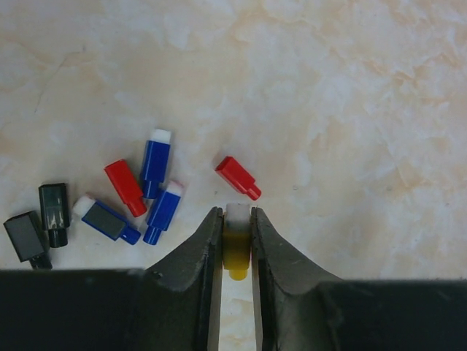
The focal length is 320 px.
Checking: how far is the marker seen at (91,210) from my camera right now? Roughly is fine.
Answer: The marker seen at (91,210) sits about 17 centimetres away.
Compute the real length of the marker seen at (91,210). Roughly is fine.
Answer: Probably 4 centimetres.
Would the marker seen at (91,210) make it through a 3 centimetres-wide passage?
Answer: Yes
